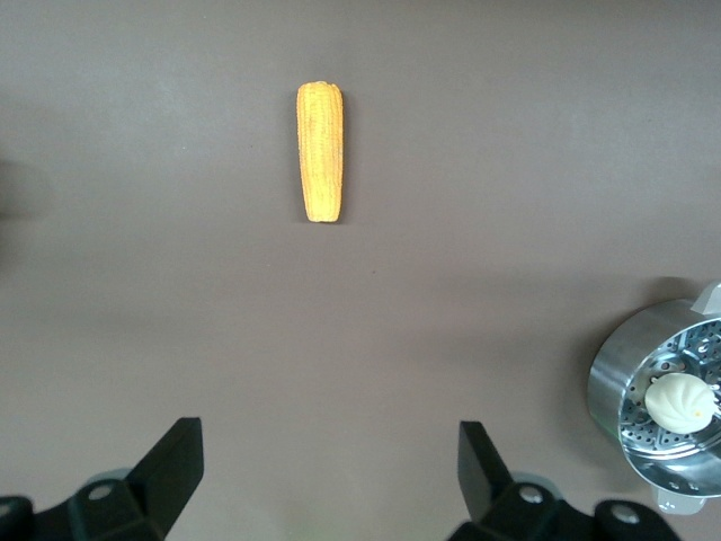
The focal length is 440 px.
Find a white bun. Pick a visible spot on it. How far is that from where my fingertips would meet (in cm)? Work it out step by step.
Where the fingertips would meet: at (334, 431), depth ≈ 16.4 cm
White bun: at (681, 404), depth ≈ 55.0 cm
Forward = object depth − fingertip depth = 55.0 − 16.4 = 38.6 cm
Right of the fingertips ≈ 41.6 cm
Down from the fingertips ≈ 10.8 cm
Total distance = √(forward² + right² + down²) = √(38.6² + 41.6² + 10.8²) = 57.8 cm
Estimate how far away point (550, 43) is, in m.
0.500
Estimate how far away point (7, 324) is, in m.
0.572
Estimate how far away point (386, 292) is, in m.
0.565
